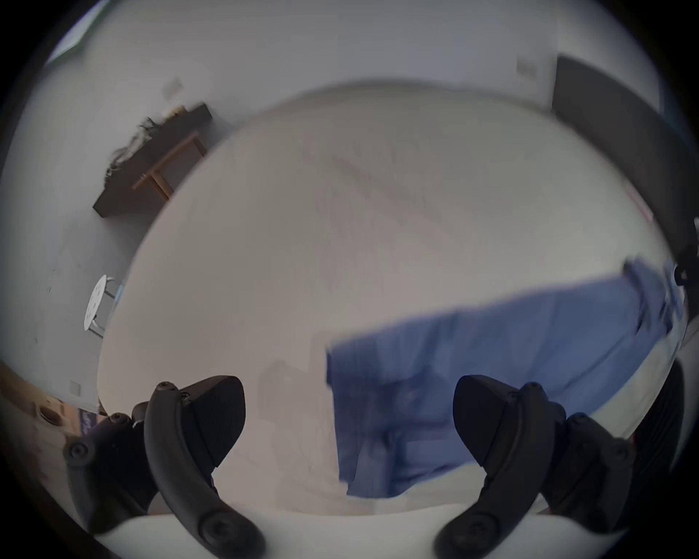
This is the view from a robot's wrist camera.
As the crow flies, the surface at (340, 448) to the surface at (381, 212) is 265 mm.
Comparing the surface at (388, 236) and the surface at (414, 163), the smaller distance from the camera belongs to the surface at (388, 236).
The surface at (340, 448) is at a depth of 138 mm.
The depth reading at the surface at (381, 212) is 258 mm.
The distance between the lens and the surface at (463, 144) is 330 mm.
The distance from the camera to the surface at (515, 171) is 273 mm.
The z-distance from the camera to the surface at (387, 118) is 438 mm.
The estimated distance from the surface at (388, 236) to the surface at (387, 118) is 436 mm.
